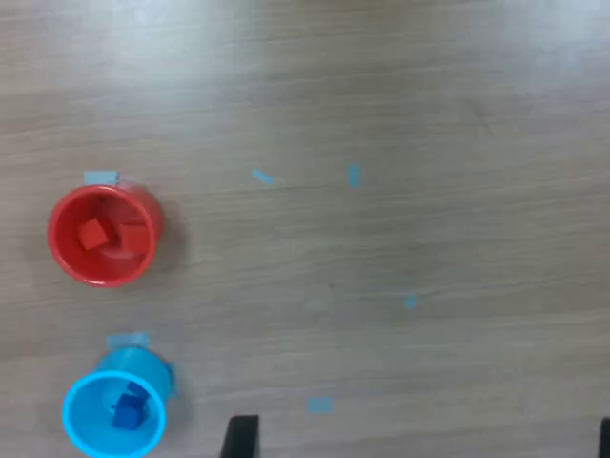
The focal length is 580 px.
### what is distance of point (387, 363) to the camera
Approximately 64.7 centimetres.

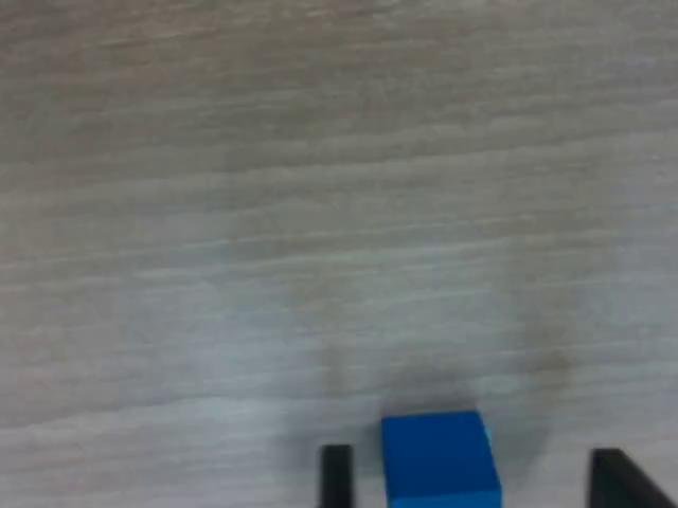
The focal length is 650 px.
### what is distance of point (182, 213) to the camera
Approximately 13.6 centimetres.

